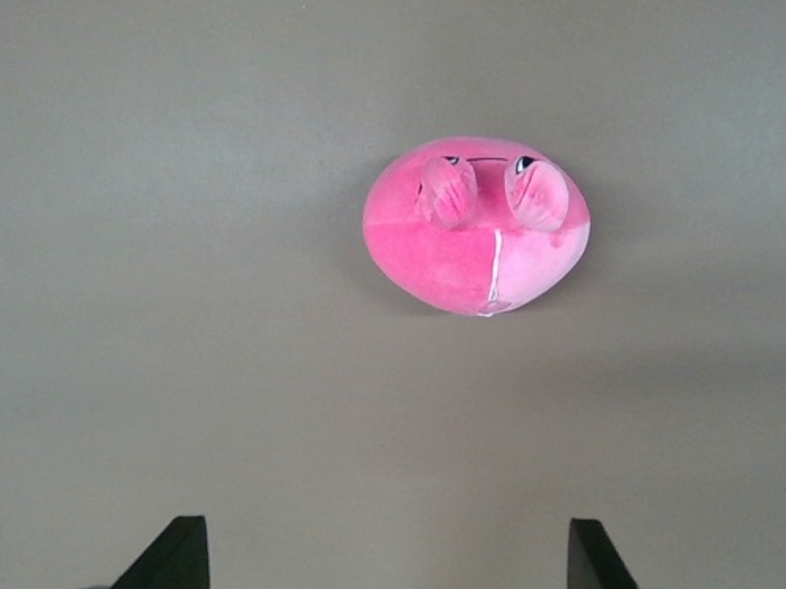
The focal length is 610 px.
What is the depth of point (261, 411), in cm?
64.1
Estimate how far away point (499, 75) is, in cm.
56.6
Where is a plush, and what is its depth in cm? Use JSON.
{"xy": [475, 223], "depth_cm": 46.1}
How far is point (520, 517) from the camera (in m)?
0.65
